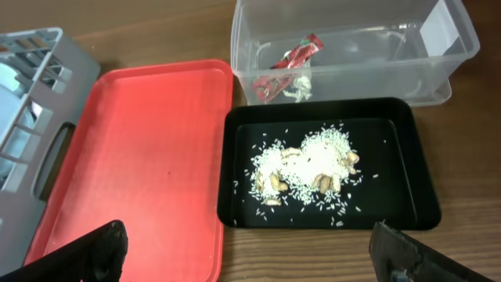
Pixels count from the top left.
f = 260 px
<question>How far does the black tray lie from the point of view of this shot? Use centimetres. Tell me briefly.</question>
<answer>From the viewpoint of this photo, the black tray is 34.2 centimeters away.</answer>
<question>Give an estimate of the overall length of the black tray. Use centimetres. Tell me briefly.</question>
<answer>Judging from the image, the black tray is about 27.2 centimeters long.</answer>
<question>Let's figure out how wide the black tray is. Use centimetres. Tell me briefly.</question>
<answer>The real-world width of the black tray is close to 18.3 centimeters.</answer>
